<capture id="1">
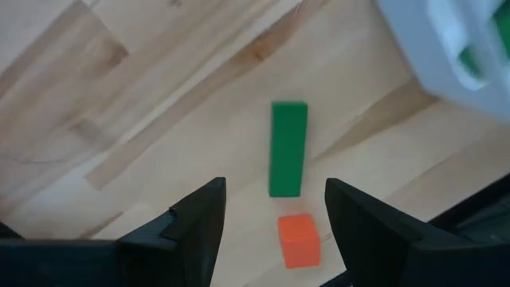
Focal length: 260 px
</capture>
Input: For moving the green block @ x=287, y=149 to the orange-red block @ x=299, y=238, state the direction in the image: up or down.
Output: down
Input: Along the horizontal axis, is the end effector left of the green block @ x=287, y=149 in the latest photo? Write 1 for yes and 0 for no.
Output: 1
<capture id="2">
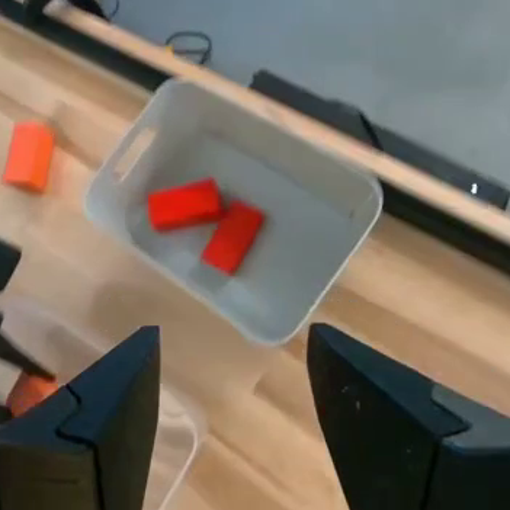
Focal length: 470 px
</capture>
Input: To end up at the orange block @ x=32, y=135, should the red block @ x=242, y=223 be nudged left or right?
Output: left
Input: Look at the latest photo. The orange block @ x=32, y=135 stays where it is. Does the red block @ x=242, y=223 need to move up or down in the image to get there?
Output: up
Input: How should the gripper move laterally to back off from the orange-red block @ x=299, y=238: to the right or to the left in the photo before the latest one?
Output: left
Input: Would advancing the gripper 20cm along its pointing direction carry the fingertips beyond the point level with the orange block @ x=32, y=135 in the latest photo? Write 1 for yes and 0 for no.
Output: 0
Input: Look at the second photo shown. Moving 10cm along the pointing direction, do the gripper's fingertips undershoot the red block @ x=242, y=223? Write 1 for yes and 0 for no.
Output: 1
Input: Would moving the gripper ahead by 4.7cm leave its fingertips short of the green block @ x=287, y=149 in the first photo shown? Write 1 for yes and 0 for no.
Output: 1
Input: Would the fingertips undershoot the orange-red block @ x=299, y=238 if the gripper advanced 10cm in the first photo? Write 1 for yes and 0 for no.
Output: 0
